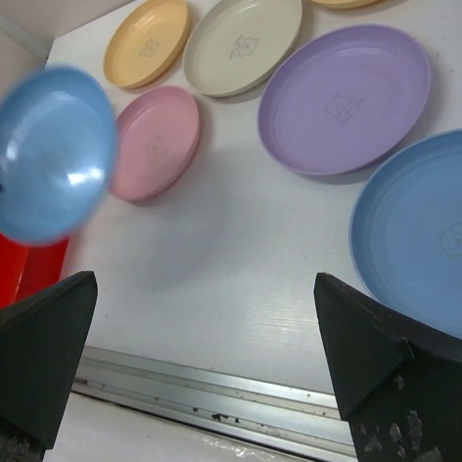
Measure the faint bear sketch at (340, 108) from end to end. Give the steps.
Actual size ≈ 3.1 cm
Edges: (334, 118), (350, 97)
Apparent size = √((350 − 334)² + (118 − 97)²) = 26 px
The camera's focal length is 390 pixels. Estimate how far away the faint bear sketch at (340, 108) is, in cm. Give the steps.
Distance = focal length × actual size ÷ apparent size = 390 × 3.1 ÷ 26 = 46.5 cm
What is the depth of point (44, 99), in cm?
43.5
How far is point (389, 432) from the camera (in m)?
0.084
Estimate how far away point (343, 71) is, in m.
0.475
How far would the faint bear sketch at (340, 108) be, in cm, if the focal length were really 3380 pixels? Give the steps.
Distance = focal length × actual size ÷ apparent size = 3380 × 3.1 ÷ 26 = 403.0 cm
